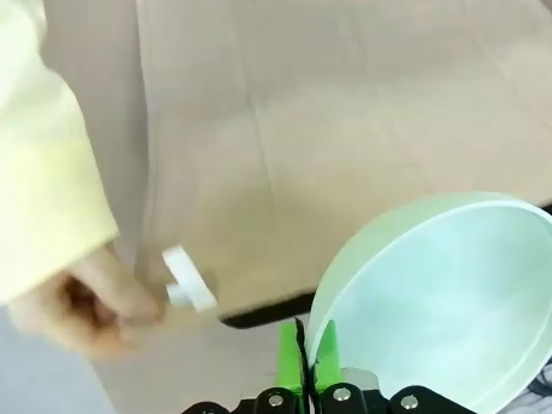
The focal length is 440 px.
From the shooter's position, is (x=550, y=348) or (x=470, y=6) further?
(x=470, y=6)

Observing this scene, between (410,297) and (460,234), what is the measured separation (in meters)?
0.034

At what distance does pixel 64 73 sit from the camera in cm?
38.1

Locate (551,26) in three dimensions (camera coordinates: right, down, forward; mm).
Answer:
(316, -205, 404)

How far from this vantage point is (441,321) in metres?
0.180

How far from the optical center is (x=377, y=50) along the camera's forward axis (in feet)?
1.293

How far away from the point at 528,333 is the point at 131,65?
1.256 feet

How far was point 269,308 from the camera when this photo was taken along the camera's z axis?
431 mm

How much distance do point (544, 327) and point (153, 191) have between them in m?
0.340

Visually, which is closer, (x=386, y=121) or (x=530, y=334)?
(x=530, y=334)

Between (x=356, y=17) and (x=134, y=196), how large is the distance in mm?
276

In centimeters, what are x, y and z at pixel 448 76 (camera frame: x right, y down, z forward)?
(16.5, -12.3, 38.4)

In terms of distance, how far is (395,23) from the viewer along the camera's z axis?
39.4 cm

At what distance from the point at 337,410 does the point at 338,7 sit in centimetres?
37.9

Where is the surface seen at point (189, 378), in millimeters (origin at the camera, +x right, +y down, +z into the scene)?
(-95, 187, 449)

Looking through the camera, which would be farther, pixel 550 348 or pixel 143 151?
pixel 143 151

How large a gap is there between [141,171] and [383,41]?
0.264 m

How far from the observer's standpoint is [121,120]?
395 mm

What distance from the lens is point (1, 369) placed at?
1297 mm

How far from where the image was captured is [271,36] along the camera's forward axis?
391 mm

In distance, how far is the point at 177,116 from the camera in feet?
1.299
